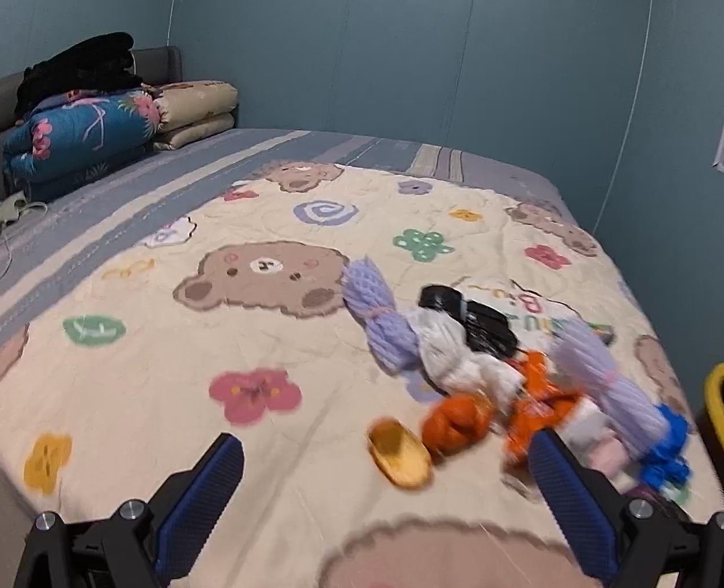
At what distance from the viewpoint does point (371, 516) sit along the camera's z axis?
202mm

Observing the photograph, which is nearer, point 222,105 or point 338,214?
point 338,214

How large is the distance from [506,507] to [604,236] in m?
1.68

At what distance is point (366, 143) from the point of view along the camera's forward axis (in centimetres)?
152.2

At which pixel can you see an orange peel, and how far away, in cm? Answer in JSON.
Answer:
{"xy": [400, 456], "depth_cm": 24.2}

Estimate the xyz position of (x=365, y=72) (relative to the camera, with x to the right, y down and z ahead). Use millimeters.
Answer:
(-2, -1127, 1543)

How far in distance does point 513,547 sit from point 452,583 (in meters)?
0.05

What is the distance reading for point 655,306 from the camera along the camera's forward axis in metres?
0.88

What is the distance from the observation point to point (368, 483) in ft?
0.74

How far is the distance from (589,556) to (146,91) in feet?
5.72

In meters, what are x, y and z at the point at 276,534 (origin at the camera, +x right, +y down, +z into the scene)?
(-0.058, 0.151, 0.184)

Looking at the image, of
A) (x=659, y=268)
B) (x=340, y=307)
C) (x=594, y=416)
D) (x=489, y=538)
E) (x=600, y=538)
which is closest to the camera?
(x=600, y=538)

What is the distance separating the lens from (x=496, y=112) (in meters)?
1.46

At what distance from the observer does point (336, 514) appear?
0.20 meters

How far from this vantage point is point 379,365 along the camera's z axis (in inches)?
13.29

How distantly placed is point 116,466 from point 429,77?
5.939 ft

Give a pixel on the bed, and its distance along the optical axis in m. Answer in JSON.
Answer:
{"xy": [125, 382], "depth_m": 0.270}

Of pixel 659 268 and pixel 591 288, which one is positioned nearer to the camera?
pixel 591 288

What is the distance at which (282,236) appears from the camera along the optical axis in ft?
1.80

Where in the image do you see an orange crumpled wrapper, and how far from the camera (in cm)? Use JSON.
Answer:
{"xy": [535, 410], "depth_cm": 22.6}
